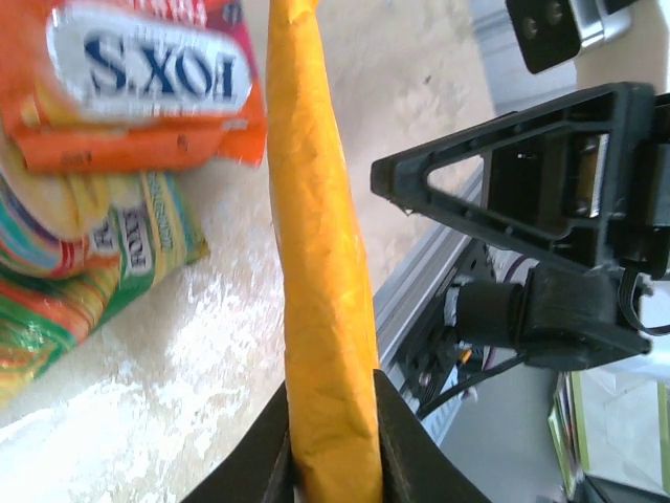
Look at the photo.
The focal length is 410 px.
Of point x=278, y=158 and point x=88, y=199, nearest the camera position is point x=278, y=158.
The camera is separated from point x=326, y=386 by 6 cm.
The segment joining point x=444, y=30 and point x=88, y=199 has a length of 41 cm.
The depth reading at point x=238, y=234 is 23 cm.
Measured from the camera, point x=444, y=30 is 42 cm away.
